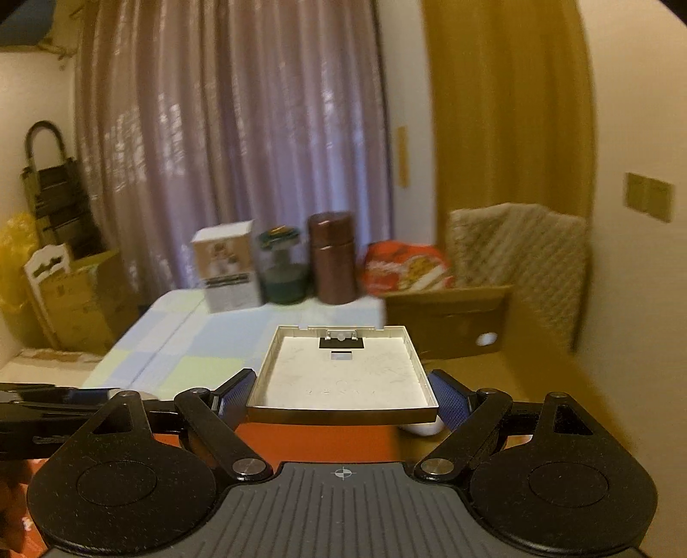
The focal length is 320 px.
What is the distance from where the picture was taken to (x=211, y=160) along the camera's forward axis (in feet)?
4.616

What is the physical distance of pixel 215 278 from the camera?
69.0 cm

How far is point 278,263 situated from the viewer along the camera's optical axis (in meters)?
0.706

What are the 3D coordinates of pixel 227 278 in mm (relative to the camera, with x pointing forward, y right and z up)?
(695, -259, 43)

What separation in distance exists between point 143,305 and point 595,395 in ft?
7.070

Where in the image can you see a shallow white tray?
(344, 378)

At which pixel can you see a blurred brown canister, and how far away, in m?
[332, 258], 0.683 m

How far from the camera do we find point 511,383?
1.440ft

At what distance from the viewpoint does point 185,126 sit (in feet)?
4.425

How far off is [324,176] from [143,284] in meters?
1.302

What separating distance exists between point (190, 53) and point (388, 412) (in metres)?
1.837

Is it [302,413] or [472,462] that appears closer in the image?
[472,462]

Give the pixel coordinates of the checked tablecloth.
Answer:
[206,344]

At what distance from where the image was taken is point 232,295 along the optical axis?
2.344 ft

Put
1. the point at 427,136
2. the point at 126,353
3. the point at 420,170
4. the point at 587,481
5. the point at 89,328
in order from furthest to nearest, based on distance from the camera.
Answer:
1. the point at 89,328
2. the point at 420,170
3. the point at 427,136
4. the point at 126,353
5. the point at 587,481

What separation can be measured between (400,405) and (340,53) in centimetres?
160.6

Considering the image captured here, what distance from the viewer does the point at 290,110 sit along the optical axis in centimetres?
132.6

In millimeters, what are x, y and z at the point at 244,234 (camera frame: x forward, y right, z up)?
(663, -210, 136)

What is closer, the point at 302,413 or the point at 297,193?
the point at 302,413

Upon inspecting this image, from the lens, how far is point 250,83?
1269 millimetres
